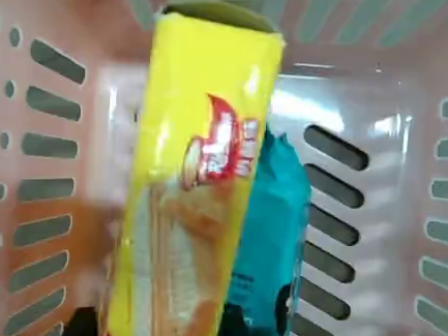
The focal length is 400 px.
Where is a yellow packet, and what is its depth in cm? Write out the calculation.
Pixel: (193, 190)
Opposite edges: (124, 209), (240, 232)
Size in pixels = √((240 − 124)² + (232 − 209)²) = 118 px
True size ≈ 3.0 cm
Depth = focal length × true size / size in pixels = 400 × 3.0 / 118 = 10.2 cm
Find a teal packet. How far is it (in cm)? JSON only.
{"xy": [278, 210], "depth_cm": 14.7}
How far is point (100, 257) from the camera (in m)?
0.197
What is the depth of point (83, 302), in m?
0.197
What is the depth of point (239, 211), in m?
0.101
